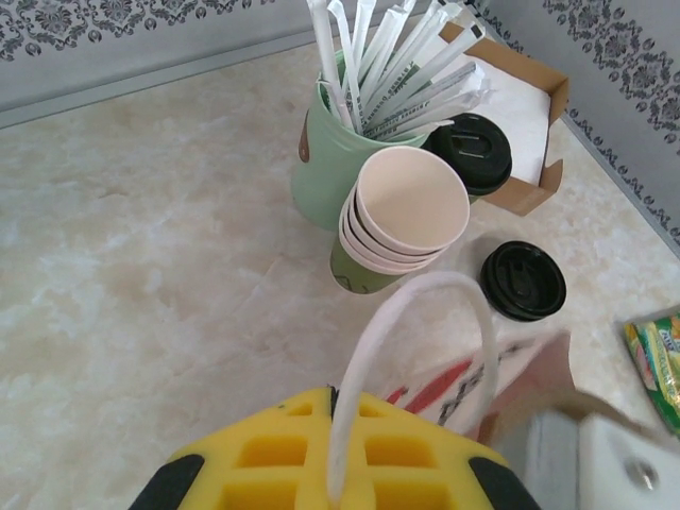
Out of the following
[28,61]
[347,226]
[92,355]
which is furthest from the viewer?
[28,61]

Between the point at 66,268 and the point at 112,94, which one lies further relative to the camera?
the point at 112,94

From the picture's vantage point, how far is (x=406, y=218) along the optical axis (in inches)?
12.63

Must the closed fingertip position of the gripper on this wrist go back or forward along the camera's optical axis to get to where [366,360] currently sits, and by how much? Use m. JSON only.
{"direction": "back", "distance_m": 0.023}

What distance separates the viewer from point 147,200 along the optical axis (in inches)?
16.87

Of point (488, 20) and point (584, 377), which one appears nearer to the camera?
point (584, 377)

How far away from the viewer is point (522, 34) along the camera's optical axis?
693 mm

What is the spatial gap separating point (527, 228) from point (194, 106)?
428 millimetres

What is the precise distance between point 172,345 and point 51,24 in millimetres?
337

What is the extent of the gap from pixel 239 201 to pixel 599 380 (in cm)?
44.5

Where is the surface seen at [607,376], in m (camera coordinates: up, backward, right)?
(-0.133, -0.465, 0.309)

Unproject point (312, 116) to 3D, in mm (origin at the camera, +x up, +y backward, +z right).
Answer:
(120, -352, -17)

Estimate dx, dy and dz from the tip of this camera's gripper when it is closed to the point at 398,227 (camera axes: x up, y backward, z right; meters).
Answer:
(0.058, -0.226, 0.050)

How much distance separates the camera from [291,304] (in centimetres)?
42.0

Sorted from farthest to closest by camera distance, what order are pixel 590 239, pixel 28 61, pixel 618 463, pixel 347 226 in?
pixel 590 239
pixel 28 61
pixel 347 226
pixel 618 463

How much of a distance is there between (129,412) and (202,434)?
65mm

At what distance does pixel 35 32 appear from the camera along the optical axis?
1.329 feet

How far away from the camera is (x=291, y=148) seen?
491mm

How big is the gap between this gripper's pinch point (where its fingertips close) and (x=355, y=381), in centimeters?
2.8

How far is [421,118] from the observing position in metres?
0.34

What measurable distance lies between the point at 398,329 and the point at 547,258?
7.52 inches

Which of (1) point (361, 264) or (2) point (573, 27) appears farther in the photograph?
(2) point (573, 27)

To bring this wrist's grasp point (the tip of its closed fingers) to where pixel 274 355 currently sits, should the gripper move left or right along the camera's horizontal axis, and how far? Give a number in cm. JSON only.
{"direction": "left", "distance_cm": 5.6}

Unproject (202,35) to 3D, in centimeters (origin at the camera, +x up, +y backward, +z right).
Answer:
(27.4, -50.9, -16.0)

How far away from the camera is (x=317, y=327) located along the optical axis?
41.7 cm

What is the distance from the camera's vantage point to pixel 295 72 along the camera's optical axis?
53.5 cm

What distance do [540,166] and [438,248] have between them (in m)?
0.32
